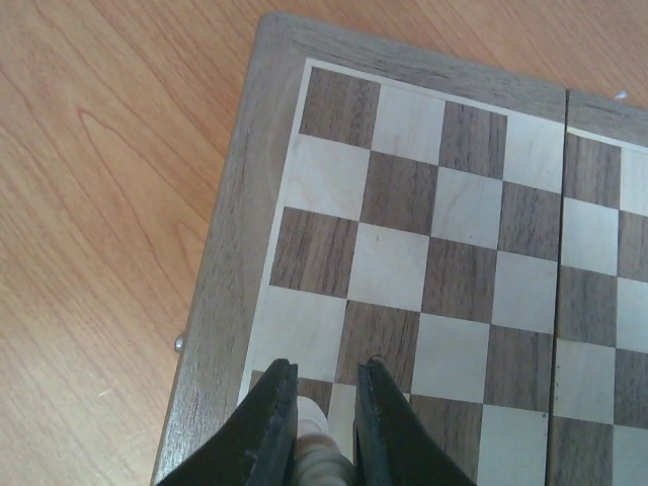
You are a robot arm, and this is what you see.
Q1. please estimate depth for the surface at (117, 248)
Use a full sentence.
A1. Measured from the camera, the surface at (117, 248) is 16.4 cm away.

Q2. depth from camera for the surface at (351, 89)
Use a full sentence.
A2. Judging by eye, the surface at (351, 89) is 16.6 cm from the camera.

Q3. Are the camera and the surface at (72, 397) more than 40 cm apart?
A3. Nope

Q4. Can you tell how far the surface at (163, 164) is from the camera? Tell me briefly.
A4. The depth at the surface at (163, 164) is 17.2 cm.

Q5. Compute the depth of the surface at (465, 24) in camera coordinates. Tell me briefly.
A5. The depth of the surface at (465, 24) is 21.1 cm.

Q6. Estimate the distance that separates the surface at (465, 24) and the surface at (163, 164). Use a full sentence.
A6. The actual distance between the surface at (465, 24) and the surface at (163, 164) is close to 17.2 cm.

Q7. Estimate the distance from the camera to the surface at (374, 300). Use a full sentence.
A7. Measured from the camera, the surface at (374, 300) is 15.3 cm away.

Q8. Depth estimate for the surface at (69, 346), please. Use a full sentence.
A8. The z-distance from the camera to the surface at (69, 346) is 15.4 cm.

